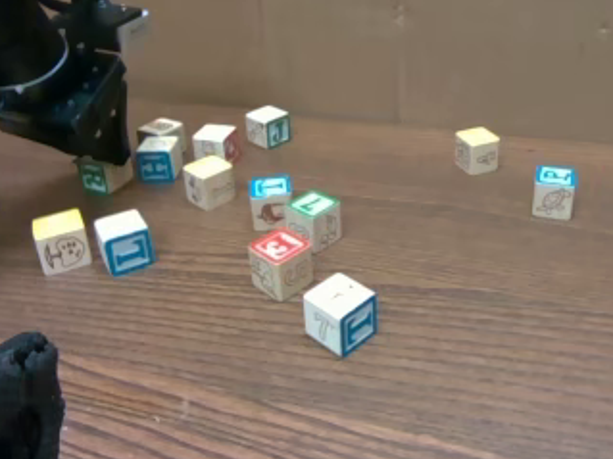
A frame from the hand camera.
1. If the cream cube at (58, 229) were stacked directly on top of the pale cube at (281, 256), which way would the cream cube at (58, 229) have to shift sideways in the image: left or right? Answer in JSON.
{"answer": "right"}
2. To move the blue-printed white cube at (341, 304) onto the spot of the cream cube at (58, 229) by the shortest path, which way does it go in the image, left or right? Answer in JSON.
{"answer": "left"}
